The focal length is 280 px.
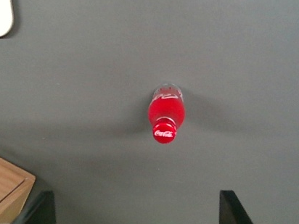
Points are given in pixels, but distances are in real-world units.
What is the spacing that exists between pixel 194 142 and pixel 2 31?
1.306 feet

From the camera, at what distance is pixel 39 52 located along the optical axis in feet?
1.624

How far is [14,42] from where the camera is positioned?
0.493 m

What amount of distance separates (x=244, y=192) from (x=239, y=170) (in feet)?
0.153

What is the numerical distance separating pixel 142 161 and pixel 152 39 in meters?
0.229

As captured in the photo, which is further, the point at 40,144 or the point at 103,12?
the point at 40,144

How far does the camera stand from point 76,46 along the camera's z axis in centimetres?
48.7

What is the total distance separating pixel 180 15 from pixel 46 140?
1.111 ft

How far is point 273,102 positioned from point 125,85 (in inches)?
10.32

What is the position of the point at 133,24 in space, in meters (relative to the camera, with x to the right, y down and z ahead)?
(-0.028, -0.150, 0.471)

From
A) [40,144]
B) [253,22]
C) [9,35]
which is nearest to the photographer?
[253,22]

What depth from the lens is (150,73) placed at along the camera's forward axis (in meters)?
0.491

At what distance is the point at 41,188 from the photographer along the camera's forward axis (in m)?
0.566

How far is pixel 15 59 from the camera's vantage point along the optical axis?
50.2 cm

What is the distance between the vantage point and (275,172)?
524 millimetres

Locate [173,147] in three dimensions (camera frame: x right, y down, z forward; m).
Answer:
(0.044, 0.066, 0.524)

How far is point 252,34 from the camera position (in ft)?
1.515

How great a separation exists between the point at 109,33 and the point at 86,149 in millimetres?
220

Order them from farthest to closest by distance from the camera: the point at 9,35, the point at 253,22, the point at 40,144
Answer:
the point at 40,144 → the point at 9,35 → the point at 253,22

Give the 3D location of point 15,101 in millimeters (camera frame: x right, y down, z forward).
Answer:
(-252, -19, 523)

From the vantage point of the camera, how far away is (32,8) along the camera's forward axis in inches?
18.71

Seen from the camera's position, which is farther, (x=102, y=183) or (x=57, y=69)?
(x=102, y=183)

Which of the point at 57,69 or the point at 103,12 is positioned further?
the point at 57,69
